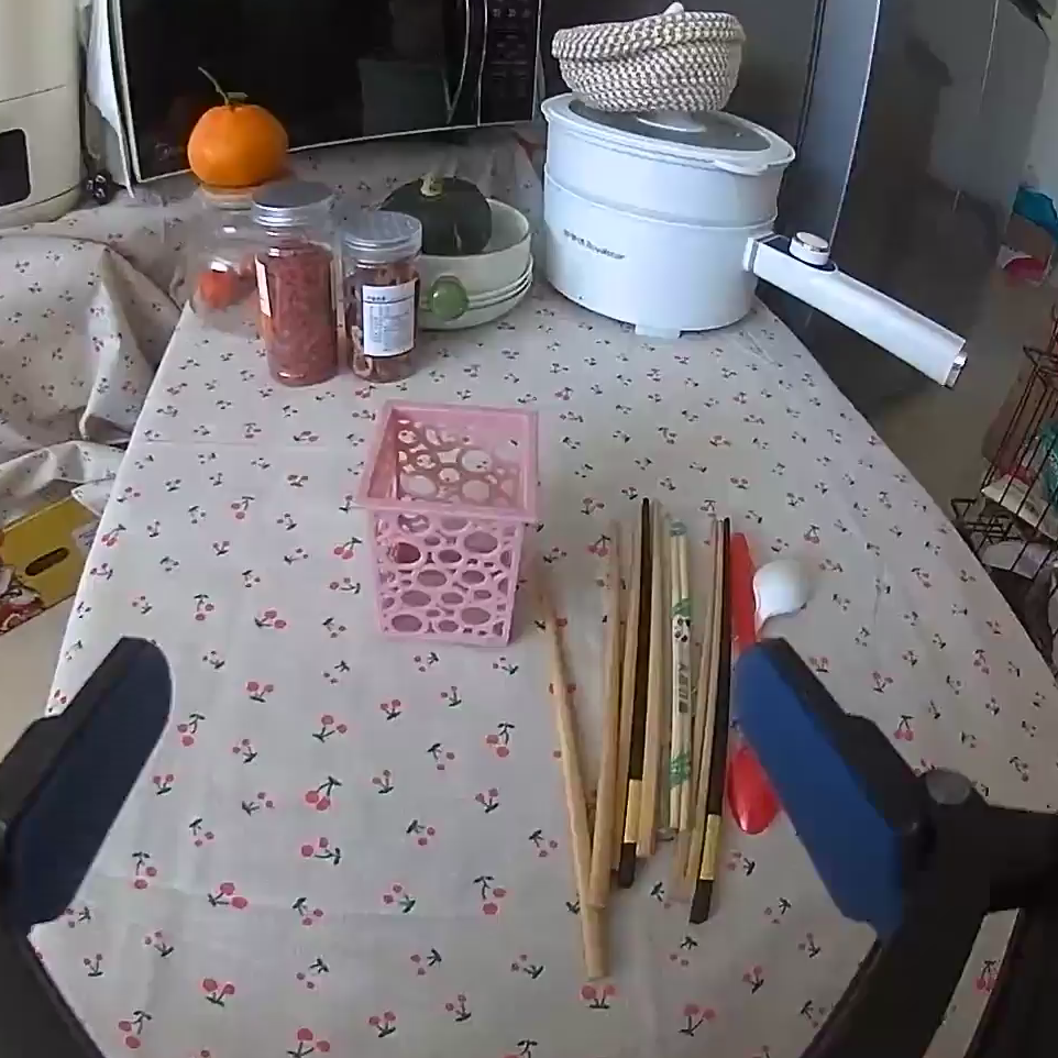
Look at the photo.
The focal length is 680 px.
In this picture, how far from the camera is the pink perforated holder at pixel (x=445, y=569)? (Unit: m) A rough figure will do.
about 0.31 metres

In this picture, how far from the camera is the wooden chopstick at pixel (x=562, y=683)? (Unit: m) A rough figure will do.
about 0.32 metres

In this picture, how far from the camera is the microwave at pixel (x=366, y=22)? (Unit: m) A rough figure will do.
about 0.56 metres

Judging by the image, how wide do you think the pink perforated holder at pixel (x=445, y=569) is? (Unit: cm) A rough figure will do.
about 7 centimetres

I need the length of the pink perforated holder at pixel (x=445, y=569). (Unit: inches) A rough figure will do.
about 5 inches

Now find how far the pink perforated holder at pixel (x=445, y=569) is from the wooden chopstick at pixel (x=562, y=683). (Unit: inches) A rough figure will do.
about 3 inches

